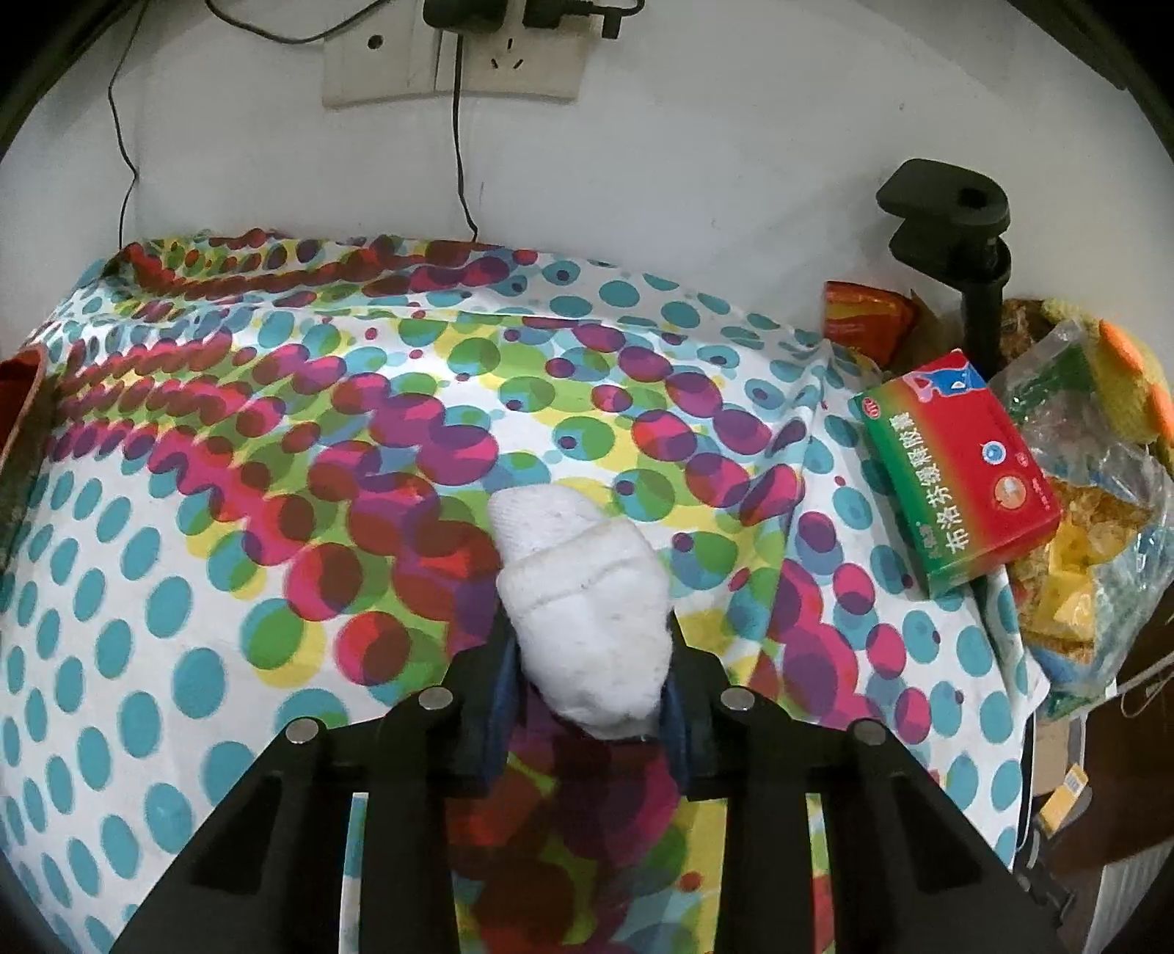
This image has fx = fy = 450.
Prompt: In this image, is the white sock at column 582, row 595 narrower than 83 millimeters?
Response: Yes

